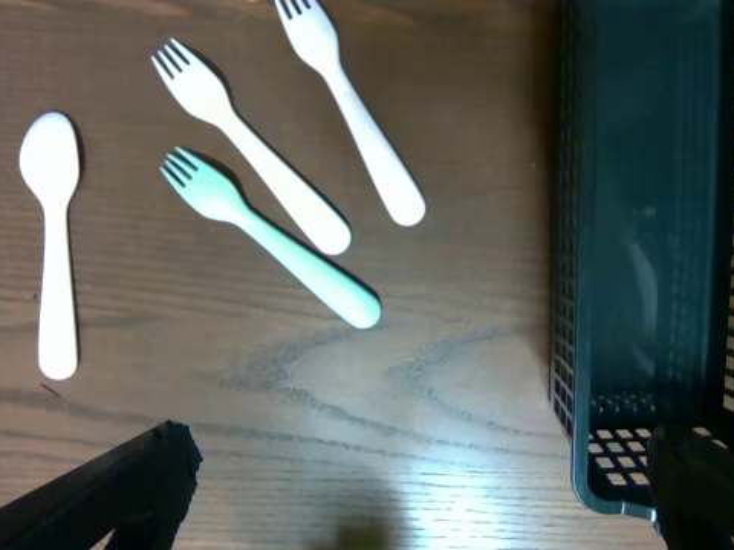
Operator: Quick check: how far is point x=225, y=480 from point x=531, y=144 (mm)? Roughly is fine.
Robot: ~286 millimetres
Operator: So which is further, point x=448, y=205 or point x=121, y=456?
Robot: point x=448, y=205
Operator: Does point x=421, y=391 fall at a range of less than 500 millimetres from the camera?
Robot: yes
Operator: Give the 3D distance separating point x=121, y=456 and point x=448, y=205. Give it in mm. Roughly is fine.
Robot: ~247 millimetres
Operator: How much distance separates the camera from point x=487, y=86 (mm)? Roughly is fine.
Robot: ~293 millimetres
